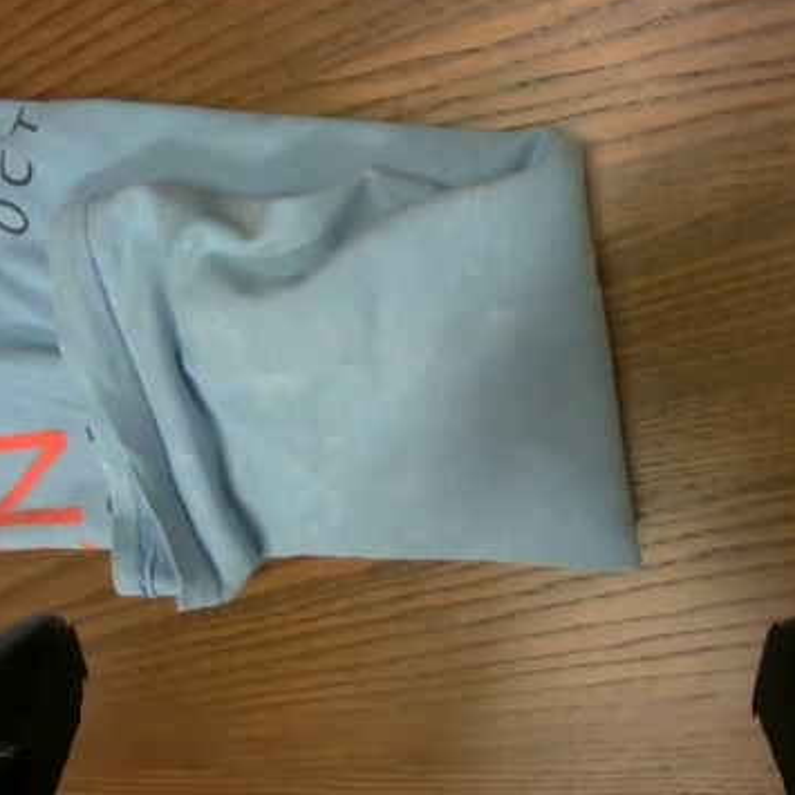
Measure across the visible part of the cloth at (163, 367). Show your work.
Physical size ~ 17.4 cm
Edges: (141, 594), (190, 109)
Size in pixels = sqrt((190 - 141)**2 + (594 - 109)**2) = 487 px
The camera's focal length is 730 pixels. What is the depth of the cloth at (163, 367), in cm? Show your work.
Depth = focal length * physical size / size in pixels = 730 * 17.4 / 487 = 26.1 cm
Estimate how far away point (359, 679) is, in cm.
31.3
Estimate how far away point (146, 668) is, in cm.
34.5
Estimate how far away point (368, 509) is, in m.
0.26
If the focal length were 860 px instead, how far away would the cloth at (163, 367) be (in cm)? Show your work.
Depth = focal length * physical size / size in pixels = 860 * 17.4 / 487 = 30.7 cm
